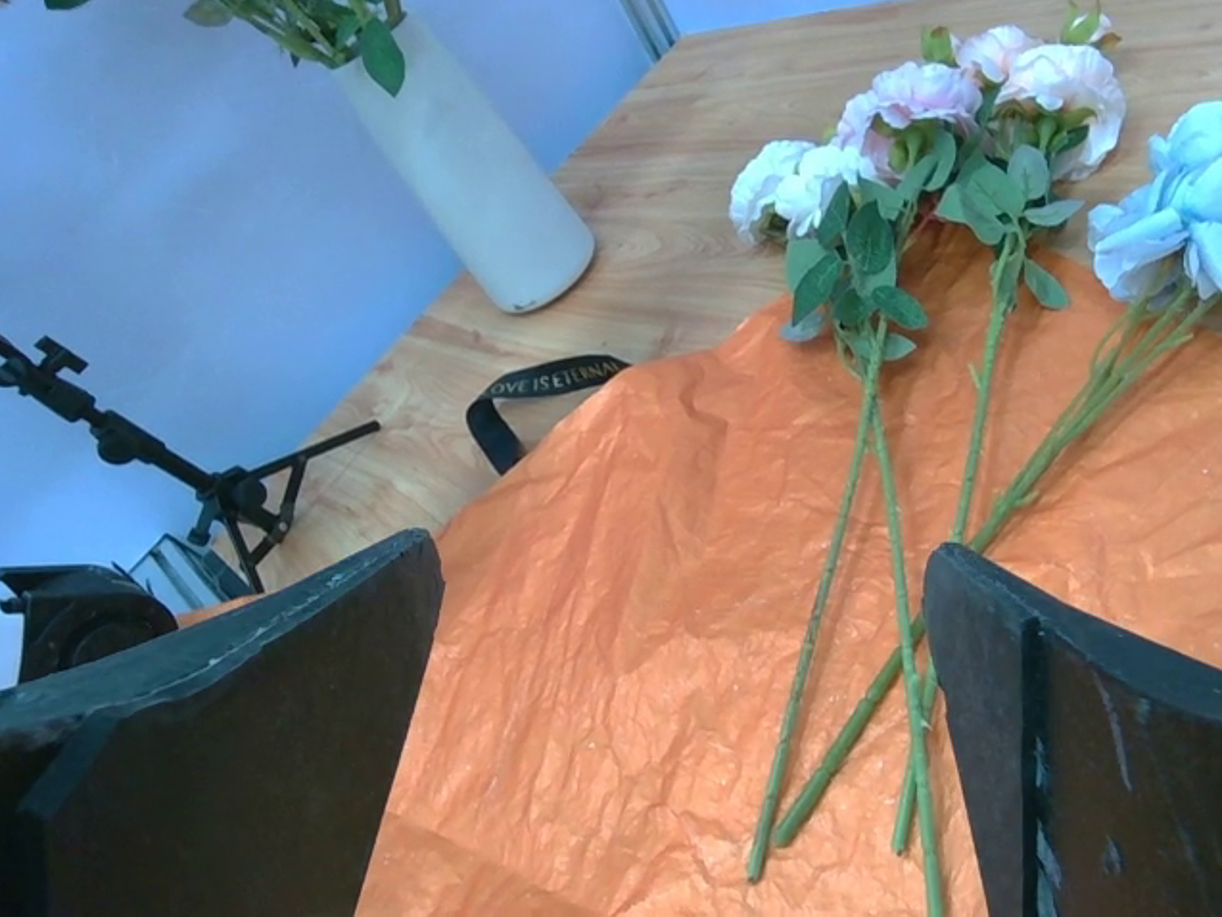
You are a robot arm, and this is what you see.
Find the true width of the vase.
8.2 cm.

Need the vase's length.
17.8 cm.

What's the distance from my viewpoint to the vase?
61.0 cm.

How far is the black strap at [568, 375] located from the vase at [513, 227]?
13.1 cm.

